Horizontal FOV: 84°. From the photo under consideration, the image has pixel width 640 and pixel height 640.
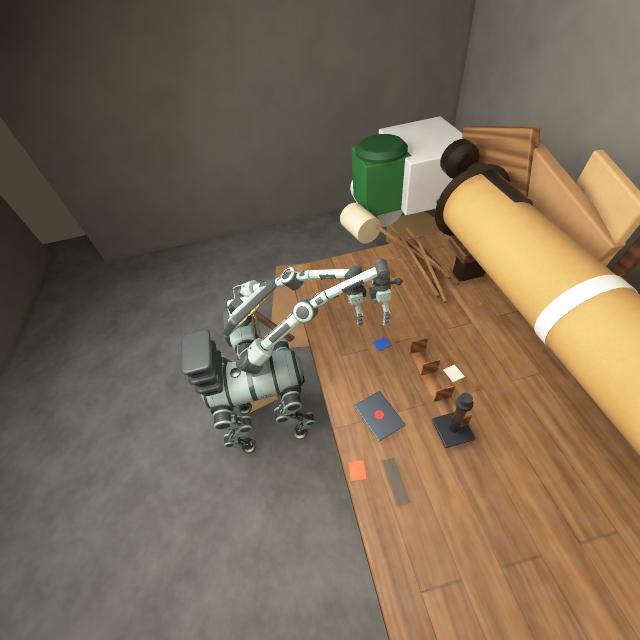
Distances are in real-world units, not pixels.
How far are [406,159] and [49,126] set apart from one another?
9.295ft

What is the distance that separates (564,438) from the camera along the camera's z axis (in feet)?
4.293

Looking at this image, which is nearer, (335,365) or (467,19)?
(335,365)

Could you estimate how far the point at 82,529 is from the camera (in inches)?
82.01

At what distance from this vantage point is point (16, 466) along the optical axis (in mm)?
2384

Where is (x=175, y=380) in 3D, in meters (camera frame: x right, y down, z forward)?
(-1.106, 0.463, 2.704)

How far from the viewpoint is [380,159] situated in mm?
2074

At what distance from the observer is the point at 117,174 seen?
10.478ft

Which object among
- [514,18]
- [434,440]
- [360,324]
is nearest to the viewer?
[434,440]

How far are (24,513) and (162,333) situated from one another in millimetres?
1454

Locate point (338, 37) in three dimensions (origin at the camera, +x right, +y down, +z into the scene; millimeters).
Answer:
(148, -2262, 2830)

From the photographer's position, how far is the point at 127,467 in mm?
2299

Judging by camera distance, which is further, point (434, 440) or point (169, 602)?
point (169, 602)

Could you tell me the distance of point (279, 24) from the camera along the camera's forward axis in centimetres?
268.8

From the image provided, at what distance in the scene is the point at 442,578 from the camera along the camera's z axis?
1.080 metres

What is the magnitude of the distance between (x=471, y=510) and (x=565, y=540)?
0.911ft

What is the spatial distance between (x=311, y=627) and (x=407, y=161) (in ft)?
8.201

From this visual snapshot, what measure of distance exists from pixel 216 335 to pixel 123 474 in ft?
3.844

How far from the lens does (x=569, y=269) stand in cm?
117.4

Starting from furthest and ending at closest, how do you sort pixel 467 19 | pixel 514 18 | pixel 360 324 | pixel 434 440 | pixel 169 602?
1. pixel 467 19
2. pixel 514 18
3. pixel 169 602
4. pixel 360 324
5. pixel 434 440

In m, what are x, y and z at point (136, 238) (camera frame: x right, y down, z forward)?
(-1.912, -0.849, 3.682)

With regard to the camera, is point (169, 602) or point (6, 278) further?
point (6, 278)

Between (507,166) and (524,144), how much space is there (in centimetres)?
13.5
